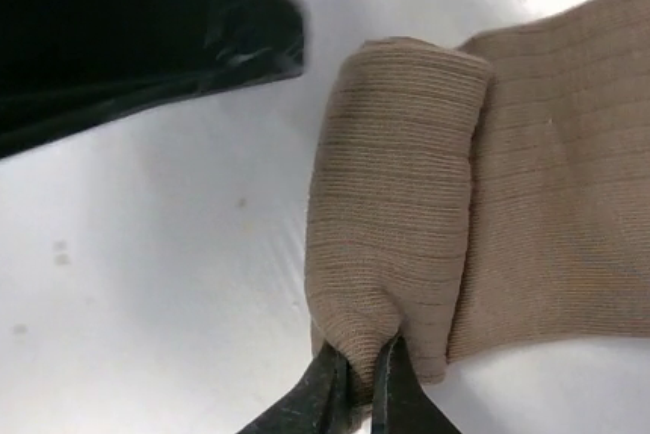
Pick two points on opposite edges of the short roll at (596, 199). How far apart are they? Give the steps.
Physical size ≈ 7.5 cm
Opposite edges: (567, 12), (618, 335)
Size in the image = √((618 - 567)² + (335 - 12)²) = 327 px
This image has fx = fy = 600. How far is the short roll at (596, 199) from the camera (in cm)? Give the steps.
Depth = focal length × physical size / size in the image = 600 × 7.5 / 327 = 13.8 cm
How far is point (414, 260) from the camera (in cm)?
13.2
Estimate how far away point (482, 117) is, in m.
0.140
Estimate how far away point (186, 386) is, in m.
0.198
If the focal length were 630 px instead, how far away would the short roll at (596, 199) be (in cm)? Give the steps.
Depth = focal length × physical size / size in the image = 630 × 7.5 / 327 = 14.4 cm
